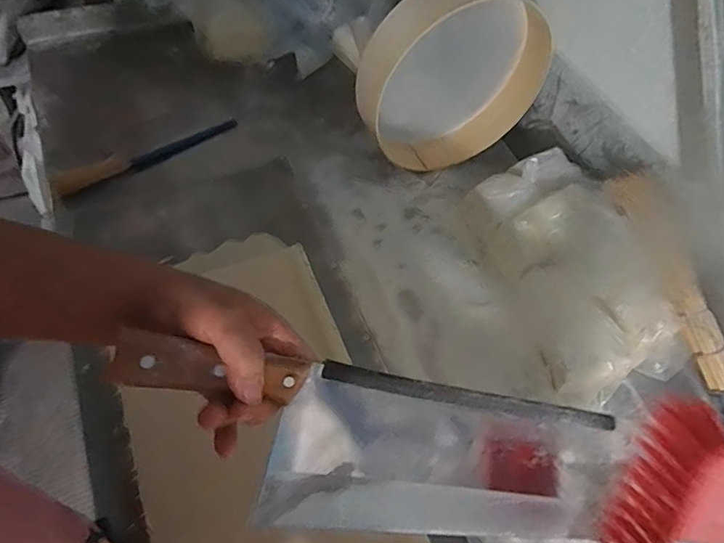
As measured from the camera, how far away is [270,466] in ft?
1.061

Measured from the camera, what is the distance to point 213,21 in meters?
1.027

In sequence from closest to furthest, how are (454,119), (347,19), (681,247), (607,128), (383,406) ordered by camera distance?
(383,406)
(681,247)
(607,128)
(454,119)
(347,19)

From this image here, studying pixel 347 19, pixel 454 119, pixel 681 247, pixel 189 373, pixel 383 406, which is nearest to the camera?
pixel 189 373

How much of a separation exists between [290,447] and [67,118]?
0.856m

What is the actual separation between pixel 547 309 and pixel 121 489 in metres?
0.596

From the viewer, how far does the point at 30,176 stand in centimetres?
94.3

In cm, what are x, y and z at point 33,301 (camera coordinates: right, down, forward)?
(-20.8, 1.9, 31.0)

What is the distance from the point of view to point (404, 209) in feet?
2.803

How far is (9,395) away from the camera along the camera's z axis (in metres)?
1.371

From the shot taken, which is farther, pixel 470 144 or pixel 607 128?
pixel 470 144

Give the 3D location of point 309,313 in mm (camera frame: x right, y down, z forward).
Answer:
(-59, 47, 556)

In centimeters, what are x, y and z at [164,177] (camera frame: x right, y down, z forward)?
(-33.5, -15.9, 84.0)

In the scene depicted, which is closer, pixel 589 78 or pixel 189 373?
pixel 189 373

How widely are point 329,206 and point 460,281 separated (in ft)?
0.817

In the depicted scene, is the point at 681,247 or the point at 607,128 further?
the point at 607,128

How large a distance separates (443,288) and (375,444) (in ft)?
1.482

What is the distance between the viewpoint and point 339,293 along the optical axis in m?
0.731

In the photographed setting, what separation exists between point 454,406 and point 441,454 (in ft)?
0.124

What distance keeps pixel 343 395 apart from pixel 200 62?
2.991 feet

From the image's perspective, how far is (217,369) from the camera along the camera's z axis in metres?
0.298

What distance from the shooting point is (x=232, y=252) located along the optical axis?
736mm

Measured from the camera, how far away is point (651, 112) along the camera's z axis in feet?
2.243
